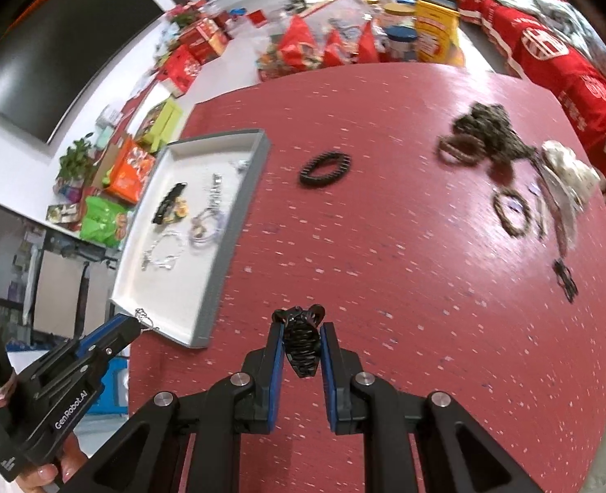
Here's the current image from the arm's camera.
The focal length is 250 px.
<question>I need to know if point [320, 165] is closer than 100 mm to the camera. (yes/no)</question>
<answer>No.</answer>
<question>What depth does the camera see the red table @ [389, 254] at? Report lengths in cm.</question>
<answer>Around 24.4 cm.</answer>
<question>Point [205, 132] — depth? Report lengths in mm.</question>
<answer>I'd estimate 412 mm.</answer>
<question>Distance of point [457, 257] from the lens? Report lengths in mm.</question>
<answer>221 mm.</answer>
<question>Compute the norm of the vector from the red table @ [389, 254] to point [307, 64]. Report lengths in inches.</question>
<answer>Roughly 23.3 in in a straight line.</answer>
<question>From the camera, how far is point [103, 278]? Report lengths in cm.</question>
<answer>Maybe 86.7 cm.</answer>
